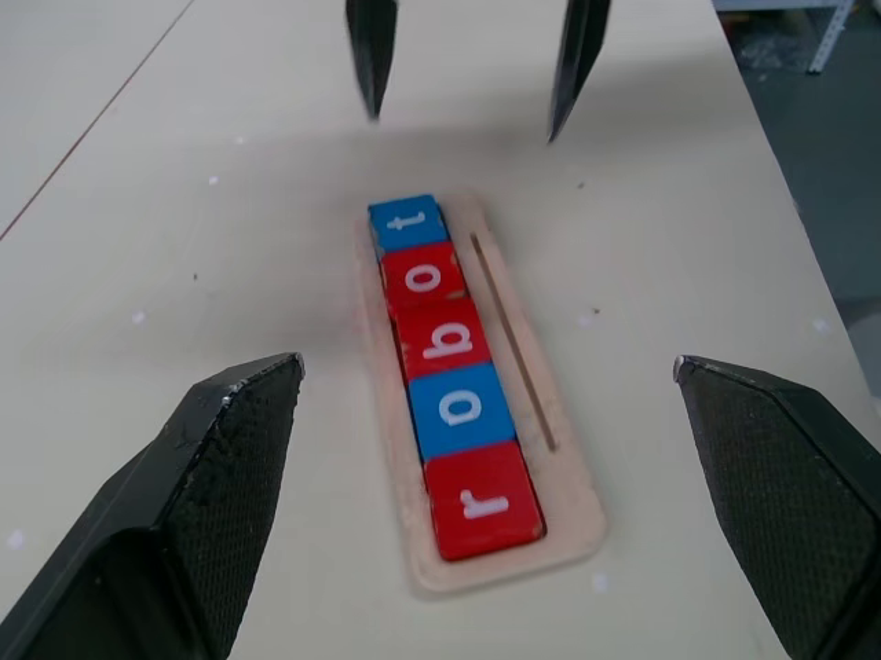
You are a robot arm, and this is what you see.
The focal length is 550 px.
| the blue block seen at (460, 409) aperture needed | 0.030 m |
